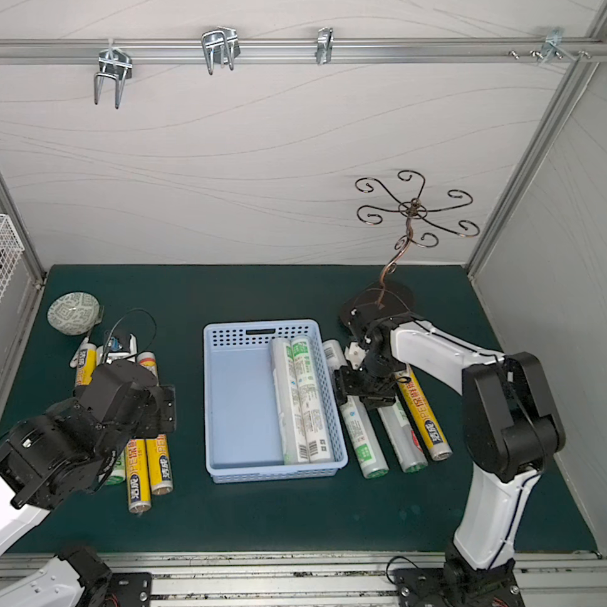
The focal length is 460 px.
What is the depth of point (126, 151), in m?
1.001
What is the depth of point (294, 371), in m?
0.997
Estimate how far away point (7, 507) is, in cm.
41.9
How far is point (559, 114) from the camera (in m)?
0.923
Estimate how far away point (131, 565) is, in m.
0.824
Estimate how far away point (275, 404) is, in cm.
95.1
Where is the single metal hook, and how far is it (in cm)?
(323, 51), 79.5 cm
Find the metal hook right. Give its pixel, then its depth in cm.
(553, 44), 78.2 cm
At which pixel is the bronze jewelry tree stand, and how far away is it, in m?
(380, 304), 1.129 m
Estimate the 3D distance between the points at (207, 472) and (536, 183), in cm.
95.4
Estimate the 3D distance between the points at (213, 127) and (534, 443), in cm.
79.0
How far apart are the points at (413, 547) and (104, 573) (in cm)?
52.0
